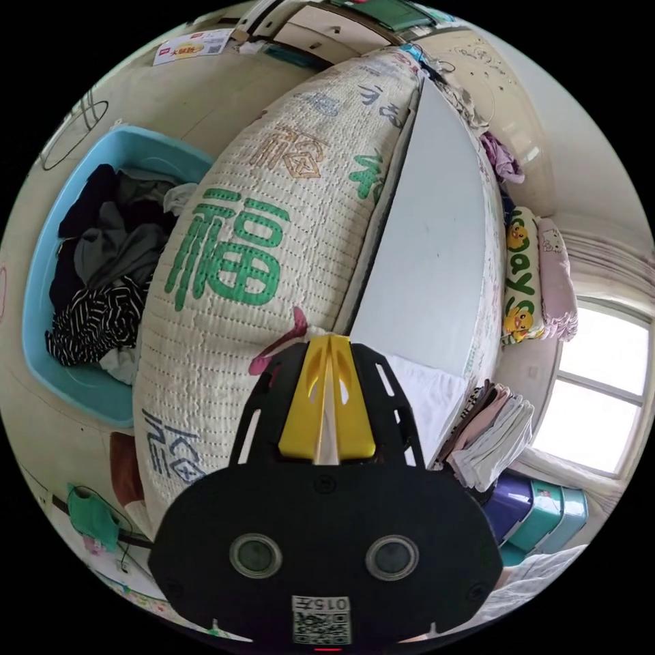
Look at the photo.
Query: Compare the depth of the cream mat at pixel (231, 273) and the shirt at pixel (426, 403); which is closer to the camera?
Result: the cream mat
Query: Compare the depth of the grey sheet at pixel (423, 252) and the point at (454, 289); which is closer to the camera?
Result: the grey sheet at pixel (423, 252)
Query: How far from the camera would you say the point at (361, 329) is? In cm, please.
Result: 19 cm
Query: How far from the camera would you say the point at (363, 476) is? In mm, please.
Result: 47 mm
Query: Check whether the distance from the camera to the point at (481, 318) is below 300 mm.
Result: no
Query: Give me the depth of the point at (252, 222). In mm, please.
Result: 133 mm
